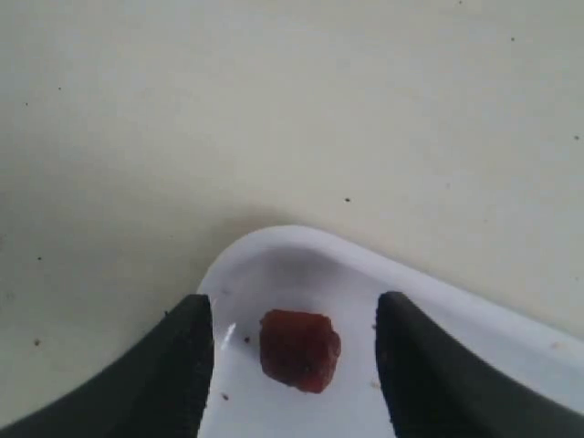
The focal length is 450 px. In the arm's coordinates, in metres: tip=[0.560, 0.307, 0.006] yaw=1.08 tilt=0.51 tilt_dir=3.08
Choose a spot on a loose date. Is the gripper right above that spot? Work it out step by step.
Loose date: at (299, 350)
Spot straight below the gripper: (303, 321)
Offset right in the picture ~ -0.001 m
Offset up in the picture ~ -0.007 m
Picture right, in the arm's axes = (cos(yaw), sin(yaw)) = (cos(1.08), sin(1.08)) = (0.471, 0.882)
Picture up, in the arm's axes = (-sin(yaw), cos(yaw)) = (-0.882, 0.471)
Move = offset right * picture right + offset up * picture up = -0.001 * (0.471, 0.882) + (-0.007) * (-0.882, 0.471) = (0.006, -0.004) m
New position = tip + move = (0.560, 0.307) + (0.006, -0.004) = (0.566, 0.303) m
Length of the move = sqrt(0.006**2 + (-0.004)**2) = 0.007 m
Lined up (within 0.02 m)? 0.007 < 0.02, so yes
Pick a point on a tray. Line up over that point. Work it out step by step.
Tray: at (275, 245)
Spot straight below the gripper: (303, 321)
Offset right in the picture ~ -0.013 m
Offset up in the picture ~ 0.022 m
Picture right, in the arm's axes = (cos(yaw), sin(yaw)) = (cos(1.08), sin(1.08)) = (0.471, 0.882)
Picture up, in the arm's axes = (-sin(yaw), cos(yaw)) = (-0.882, 0.471)
Move = offset right * picture right + offset up * picture up = -0.013 * (0.471, 0.882) + 0.022 * (-0.882, 0.471) = (-0.026, -0.001) m
New position = tip + move = (0.560, 0.307) + (-0.026, -0.001) = (0.534, 0.306) m
Length of the move = sqrt((-0.026)**2 + (-0.001)**2) = 0.026 m
Lined up to begin with (within 0.02 m)? 0.026 >= 0.02, so no
